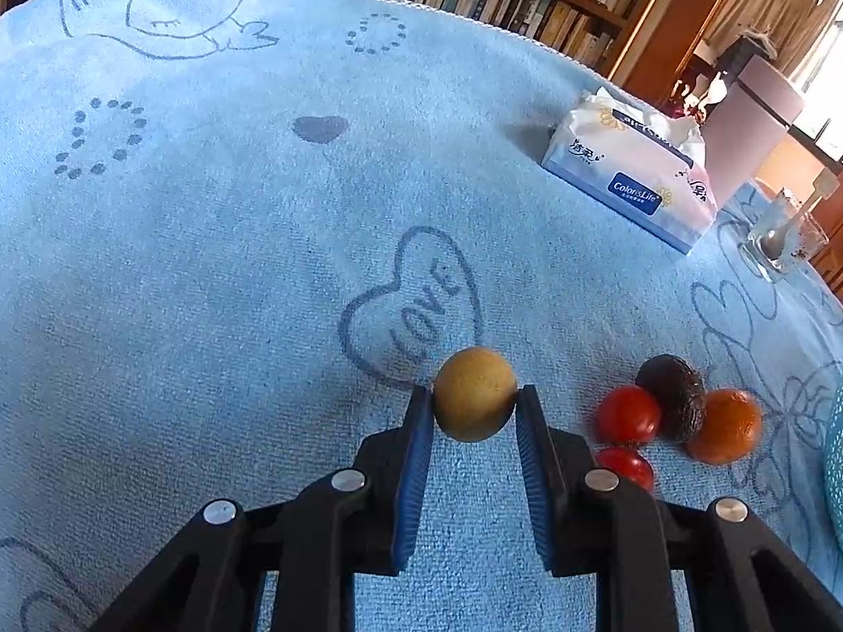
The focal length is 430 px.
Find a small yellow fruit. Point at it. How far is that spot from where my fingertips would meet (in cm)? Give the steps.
Where the fingertips would meet: pixel (472, 400), depth: about 13.1 cm
Small yellow fruit: pixel (475, 394), depth: about 11.2 cm
Forward = object depth - fingertip depth = 11.2 - 13.1 = -1.9 cm
Right of the fingertips: about 0.1 cm
Down from the fingertips: about -0.7 cm
Total distance = sqrt(forward^2 + right^2 + down^2) = sqrt((-1.9)^2 + 0.1^2 + (-0.7)^2) = 2.0 cm
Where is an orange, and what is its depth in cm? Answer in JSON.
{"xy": [722, 426], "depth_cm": 15.6}
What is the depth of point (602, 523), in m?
0.068
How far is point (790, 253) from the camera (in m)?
0.324
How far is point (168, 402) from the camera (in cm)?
10.5
